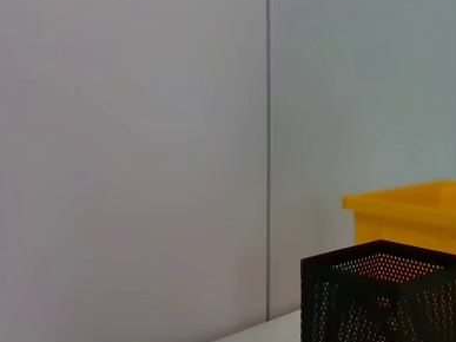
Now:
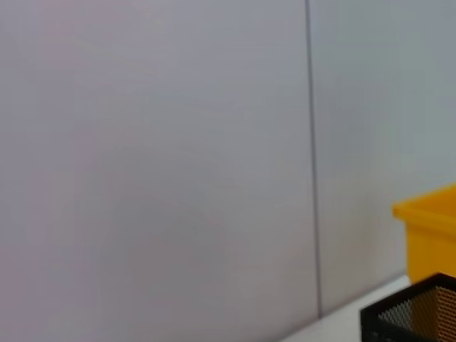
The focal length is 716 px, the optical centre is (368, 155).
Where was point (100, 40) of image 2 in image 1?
[66, 12]
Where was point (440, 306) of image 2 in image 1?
[381, 269]
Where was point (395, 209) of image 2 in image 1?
[344, 199]
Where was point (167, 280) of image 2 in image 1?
[116, 257]
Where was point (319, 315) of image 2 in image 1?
[267, 317]
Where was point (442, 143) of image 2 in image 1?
[396, 163]
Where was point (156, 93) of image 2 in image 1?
[116, 70]
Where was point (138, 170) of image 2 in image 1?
[94, 142]
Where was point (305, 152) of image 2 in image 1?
[261, 151]
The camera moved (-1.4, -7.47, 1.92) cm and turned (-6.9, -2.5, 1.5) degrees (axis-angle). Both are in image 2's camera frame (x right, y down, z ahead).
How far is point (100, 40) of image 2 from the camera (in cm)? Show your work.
Same point in image 1: (66, 12)
Lens distortion: small
Corrected for the turn = (66, 12) rotated by (6.9, 2.5, -1.5) degrees = (89, -69)
Disparity in y = -69 - 40 = -109 px
Pixels from centre = -69 - 155 = -224 px
Depth = (focal length * move down - pixels from centre * move ahead) / disparity = (716 * (-7.47) - (-224) * 1.92) / (-109) = (-5348.52 - (-430.08)) / (-109) = -4918.44 / (-109) = 45.1 cm
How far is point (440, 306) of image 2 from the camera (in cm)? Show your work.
Same point in image 1: (381, 269)
Lens distortion: small
Corrected for the turn = (381, 269) rotated by (6.9, 2.5, -1.5) degrees = (414, 181)
Disparity in y = 181 - 306 = -125 px
Pixels from centre = 181 - 155 = 26 px
Depth = (focal length * move down - pixels from centre * move ahead) / disparity = (716 * (-7.47) - 26 * 1.92) / (-125) = (-5348.52 - 49.92) / (-125) = -5398.44 / (-125) = 43.2 cm
